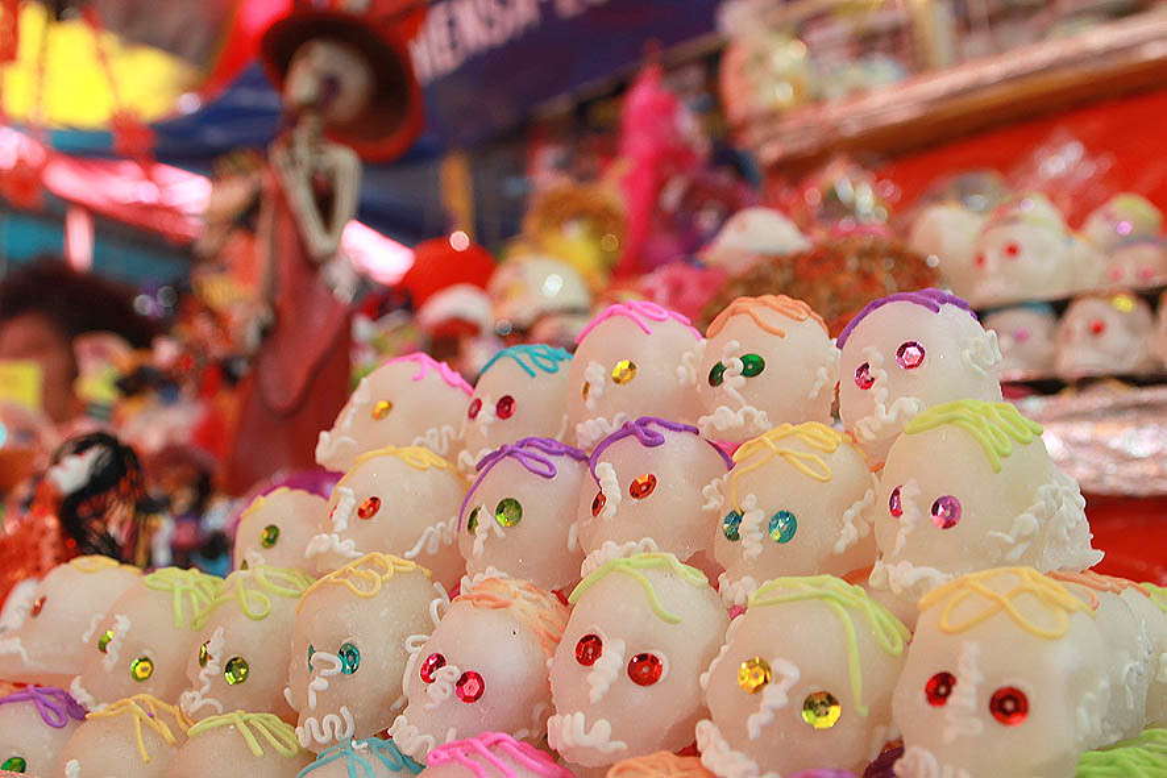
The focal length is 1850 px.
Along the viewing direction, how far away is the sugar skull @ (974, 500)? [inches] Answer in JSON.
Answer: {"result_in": 19.6}
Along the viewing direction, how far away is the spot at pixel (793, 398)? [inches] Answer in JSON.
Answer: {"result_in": 22.6}
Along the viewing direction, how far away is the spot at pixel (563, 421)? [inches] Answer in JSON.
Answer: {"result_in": 24.7}
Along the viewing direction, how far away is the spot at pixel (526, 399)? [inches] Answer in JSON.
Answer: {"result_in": 24.6}
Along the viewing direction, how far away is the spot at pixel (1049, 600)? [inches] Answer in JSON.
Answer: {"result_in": 18.3}
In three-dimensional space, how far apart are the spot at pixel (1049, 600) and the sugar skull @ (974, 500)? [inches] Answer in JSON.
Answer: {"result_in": 1.6}
